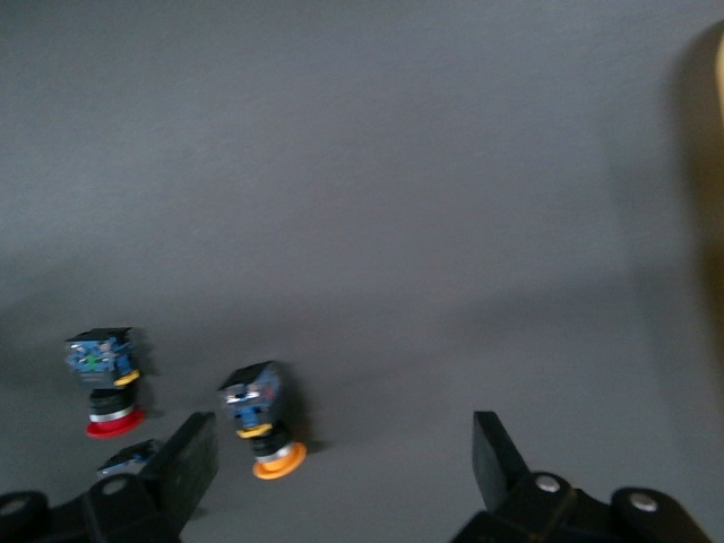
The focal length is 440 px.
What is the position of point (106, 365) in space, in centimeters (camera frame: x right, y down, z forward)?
(-19.3, 6.9, 32.4)

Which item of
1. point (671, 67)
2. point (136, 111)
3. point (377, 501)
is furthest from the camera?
point (377, 501)

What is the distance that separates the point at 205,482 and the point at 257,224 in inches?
7.96

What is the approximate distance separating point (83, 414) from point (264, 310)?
0.194 metres

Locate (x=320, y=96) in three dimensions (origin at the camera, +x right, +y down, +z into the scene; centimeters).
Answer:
(-2.9, -11.6, 28.8)

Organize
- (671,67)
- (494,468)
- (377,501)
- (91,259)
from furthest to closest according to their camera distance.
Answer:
1. (377,501)
2. (91,259)
3. (671,67)
4. (494,468)

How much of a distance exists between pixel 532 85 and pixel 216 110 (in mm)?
208

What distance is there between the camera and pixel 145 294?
33.7 cm

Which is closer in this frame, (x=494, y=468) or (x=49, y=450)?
(x=494, y=468)

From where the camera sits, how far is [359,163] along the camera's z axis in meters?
0.296

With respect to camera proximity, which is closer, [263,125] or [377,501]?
[263,125]

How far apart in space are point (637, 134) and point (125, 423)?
0.417 m

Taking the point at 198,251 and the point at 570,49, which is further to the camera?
the point at 198,251

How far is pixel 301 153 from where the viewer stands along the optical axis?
298mm

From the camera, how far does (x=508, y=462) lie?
0.115 metres

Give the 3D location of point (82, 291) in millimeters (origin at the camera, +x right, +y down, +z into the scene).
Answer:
(-223, 14, 342)

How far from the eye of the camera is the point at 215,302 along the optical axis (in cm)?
33.2

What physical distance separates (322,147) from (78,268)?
0.215 meters

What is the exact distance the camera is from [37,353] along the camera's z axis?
36.0cm

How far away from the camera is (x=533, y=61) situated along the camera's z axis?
0.270 metres

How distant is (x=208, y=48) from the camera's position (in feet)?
0.944

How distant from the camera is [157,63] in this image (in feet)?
0.963

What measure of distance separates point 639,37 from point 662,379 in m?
0.228
